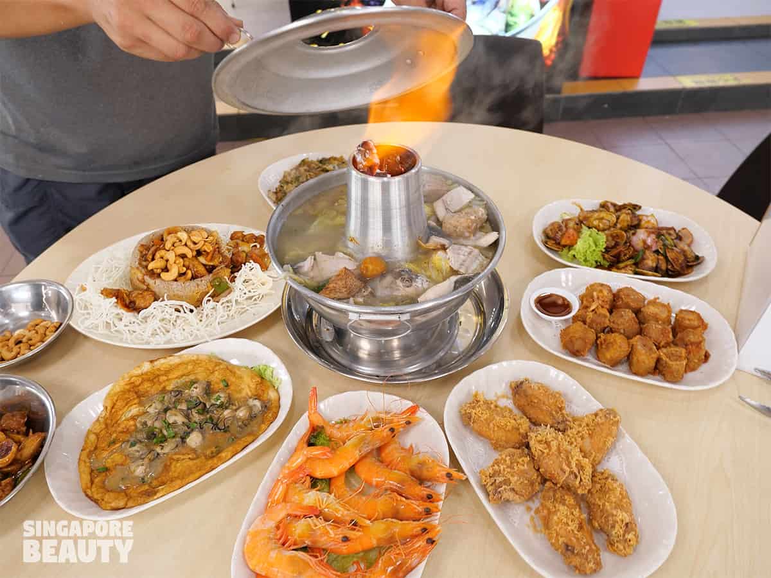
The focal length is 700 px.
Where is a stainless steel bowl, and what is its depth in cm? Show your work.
Position in the image: (381, 315)
Endpoints: (267, 240), (469, 293)
Span in the image = sqrt((469 - 267)**2 + (293 - 240)**2) = 209 px
Physical span ~ 23.2 cm
Distance from the camera = focal length * physical span / span in the image = 700 * 23.2 / 209 = 77.7 cm
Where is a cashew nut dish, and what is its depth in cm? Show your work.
Position in the image: (174, 285)
Endpoints: (76, 305), (270, 265)
Span in the image = sqrt((270 - 76)**2 + (305 - 265)**2) = 198 px
Physical span ~ 26.7 cm
Distance from the camera = focal length * physical span / span in the image = 700 * 26.7 / 198 = 94.4 cm
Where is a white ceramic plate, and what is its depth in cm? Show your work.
Position in the image: (92, 411)
Endpoints: (47, 482), (281, 362)
Span in the image = sqrt((281 - 47)**2 + (482 - 362)**2) = 263 px
Physical span ~ 28.3 cm
Distance from the camera = focal length * physical span / span in the image = 700 * 28.3 / 263 = 75.3 cm
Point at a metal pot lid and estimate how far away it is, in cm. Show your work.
Position in the image: (342, 66)
Endpoints: (212, 85), (471, 36)
Span in the image = sqrt((471 - 212)**2 + (85 - 36)**2) = 264 px
Physical span ~ 31.6 cm
Distance from the camera = focal length * physical span / span in the image = 700 * 31.6 / 264 = 83.8 cm
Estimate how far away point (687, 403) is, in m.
0.804
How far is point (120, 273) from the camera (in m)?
0.968
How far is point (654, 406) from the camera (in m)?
0.803
